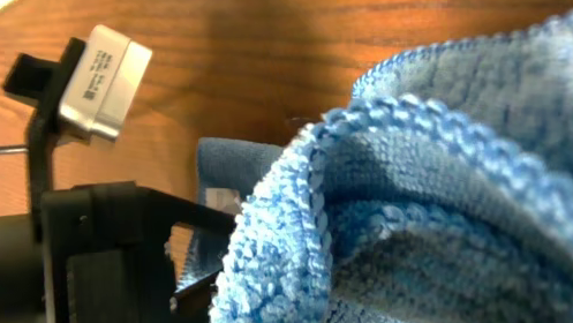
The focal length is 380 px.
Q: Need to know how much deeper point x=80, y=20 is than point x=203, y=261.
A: Approx. 114 millimeters
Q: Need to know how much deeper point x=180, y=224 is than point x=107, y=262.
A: Approx. 35 millimeters
